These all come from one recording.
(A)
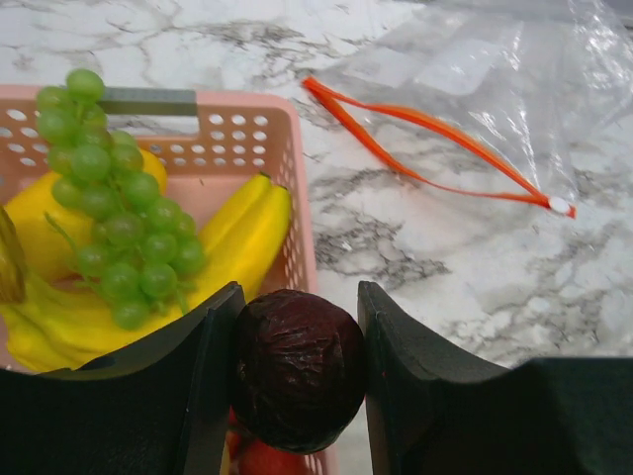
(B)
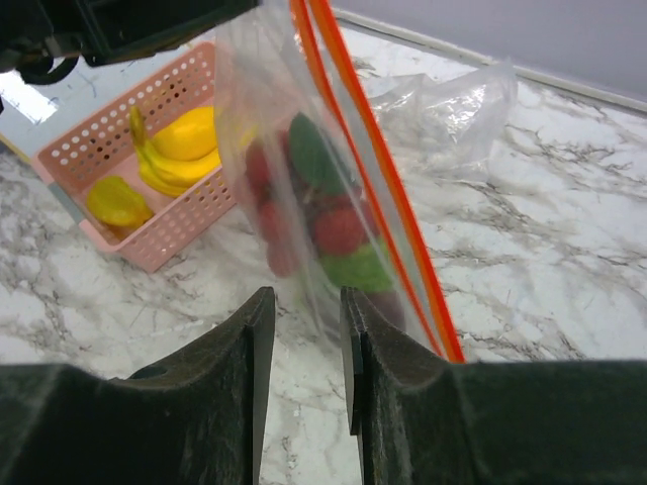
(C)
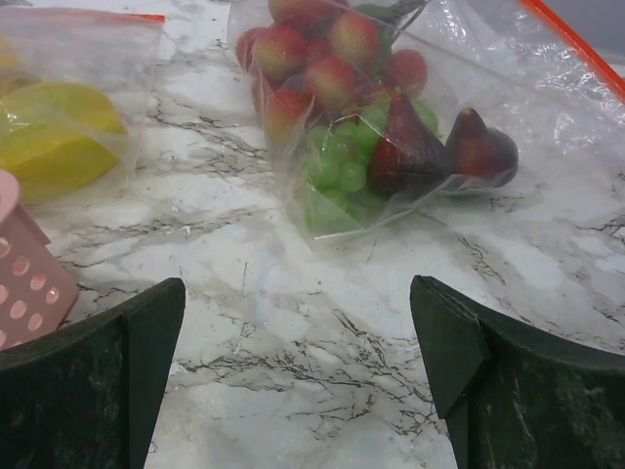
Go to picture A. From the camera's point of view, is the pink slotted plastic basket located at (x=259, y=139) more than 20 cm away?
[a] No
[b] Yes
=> [b]
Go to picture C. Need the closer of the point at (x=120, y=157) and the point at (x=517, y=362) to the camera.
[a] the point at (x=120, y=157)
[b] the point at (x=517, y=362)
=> [b]
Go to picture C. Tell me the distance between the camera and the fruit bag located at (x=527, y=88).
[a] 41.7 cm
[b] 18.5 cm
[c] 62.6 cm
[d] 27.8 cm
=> [d]
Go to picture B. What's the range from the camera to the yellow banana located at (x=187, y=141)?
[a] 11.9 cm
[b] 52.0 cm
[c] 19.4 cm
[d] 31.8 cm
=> [b]
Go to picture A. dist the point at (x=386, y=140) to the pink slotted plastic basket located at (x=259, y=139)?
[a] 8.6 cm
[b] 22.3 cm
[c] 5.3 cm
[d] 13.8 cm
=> [d]
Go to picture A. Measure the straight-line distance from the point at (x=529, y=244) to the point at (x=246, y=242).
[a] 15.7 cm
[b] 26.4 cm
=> [b]
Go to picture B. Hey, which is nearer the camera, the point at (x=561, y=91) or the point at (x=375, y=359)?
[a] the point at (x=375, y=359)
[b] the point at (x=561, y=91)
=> [a]
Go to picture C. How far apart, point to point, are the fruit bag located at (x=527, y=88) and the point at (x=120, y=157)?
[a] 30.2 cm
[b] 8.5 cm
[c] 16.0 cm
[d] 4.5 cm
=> [a]
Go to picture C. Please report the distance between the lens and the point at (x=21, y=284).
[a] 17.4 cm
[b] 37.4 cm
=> [a]
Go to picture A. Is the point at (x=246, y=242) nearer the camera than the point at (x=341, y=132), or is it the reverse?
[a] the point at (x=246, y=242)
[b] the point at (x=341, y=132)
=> [a]
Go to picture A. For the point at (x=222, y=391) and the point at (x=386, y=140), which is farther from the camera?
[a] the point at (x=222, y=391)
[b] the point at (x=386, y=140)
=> [b]
